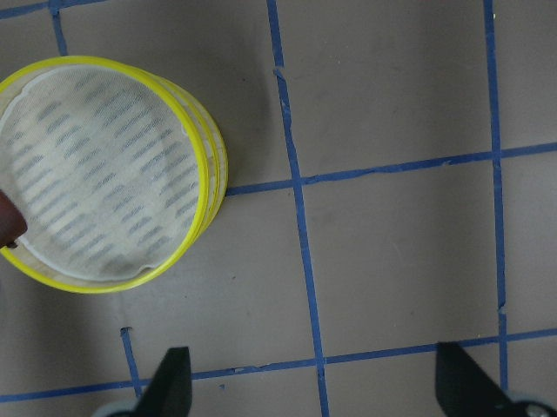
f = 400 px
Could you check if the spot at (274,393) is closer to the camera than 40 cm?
No

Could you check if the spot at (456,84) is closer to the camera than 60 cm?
Yes

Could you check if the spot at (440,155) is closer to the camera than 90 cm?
Yes

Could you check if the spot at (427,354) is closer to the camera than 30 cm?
No

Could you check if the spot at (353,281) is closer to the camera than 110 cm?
Yes

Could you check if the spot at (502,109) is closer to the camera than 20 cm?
No

